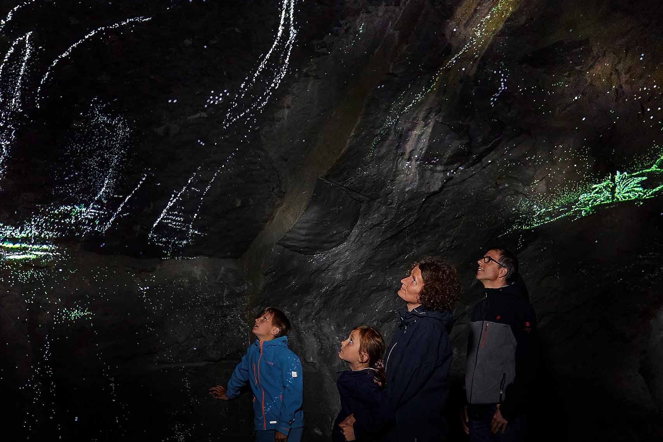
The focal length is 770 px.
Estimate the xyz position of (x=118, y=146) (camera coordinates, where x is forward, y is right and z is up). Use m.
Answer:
(3.93, -1.10, 0.38)

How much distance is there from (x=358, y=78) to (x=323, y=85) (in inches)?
8.1

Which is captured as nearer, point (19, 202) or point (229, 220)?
point (19, 202)

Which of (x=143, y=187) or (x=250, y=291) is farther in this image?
(x=250, y=291)

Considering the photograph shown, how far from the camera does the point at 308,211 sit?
4627 mm

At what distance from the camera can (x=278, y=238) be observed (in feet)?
15.6

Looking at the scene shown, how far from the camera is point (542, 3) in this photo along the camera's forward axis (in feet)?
13.5

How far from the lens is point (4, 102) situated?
347 cm

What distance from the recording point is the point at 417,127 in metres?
4.51

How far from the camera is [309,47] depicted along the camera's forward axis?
3.91m

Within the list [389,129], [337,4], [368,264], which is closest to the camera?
[337,4]

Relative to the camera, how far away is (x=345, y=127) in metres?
4.39

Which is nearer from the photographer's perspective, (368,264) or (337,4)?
(337,4)

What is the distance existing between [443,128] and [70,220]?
220cm

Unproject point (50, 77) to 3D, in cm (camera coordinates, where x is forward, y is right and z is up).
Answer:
(346, -128, 66)

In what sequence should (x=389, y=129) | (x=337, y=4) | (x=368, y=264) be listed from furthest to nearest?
(x=368, y=264) → (x=389, y=129) → (x=337, y=4)

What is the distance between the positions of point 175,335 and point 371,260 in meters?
1.42

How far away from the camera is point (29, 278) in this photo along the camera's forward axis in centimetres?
414

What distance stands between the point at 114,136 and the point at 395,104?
1551 mm

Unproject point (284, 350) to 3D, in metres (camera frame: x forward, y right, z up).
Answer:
(4.17, -0.25, -0.69)

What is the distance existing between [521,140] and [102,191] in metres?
2.57

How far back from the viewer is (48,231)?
4164 mm

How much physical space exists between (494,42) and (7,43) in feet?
8.23
